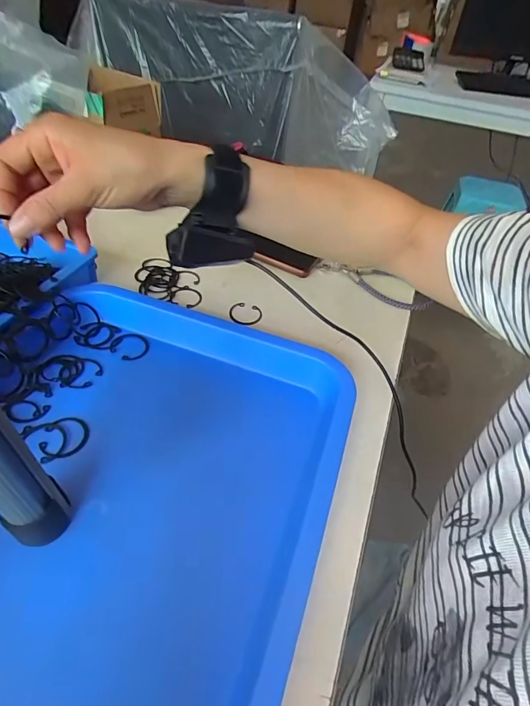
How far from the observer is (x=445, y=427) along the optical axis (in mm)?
1441

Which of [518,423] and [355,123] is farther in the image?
[355,123]

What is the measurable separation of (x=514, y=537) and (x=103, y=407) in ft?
0.998

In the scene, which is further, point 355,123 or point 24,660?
point 355,123

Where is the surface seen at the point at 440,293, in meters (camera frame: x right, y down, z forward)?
(0.154, -0.053, 0.353)

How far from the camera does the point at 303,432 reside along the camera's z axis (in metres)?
0.350

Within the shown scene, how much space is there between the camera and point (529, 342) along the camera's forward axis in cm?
28.1

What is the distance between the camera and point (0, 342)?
330 mm

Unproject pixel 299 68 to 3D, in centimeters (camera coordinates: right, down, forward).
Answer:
(6.0, -49.9, 70.7)

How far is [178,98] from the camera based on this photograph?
0.819 meters

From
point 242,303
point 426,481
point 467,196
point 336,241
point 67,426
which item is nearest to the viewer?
point 67,426

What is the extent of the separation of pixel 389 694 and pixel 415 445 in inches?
50.29

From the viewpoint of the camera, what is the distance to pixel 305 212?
34.0 cm

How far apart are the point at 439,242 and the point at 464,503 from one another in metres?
0.201

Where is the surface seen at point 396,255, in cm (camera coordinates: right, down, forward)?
(12.1, -9.0, 37.1)

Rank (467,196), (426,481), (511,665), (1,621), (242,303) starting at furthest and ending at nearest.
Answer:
1. (467,196)
2. (426,481)
3. (242,303)
4. (1,621)
5. (511,665)

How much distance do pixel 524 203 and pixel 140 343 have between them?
1919 mm

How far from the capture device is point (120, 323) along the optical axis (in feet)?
1.352

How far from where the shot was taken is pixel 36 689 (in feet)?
0.732

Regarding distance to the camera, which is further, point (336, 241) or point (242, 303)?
point (242, 303)

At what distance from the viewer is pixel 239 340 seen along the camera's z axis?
1.267ft

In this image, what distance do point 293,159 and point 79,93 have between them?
1.550 feet

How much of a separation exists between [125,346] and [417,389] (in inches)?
50.52
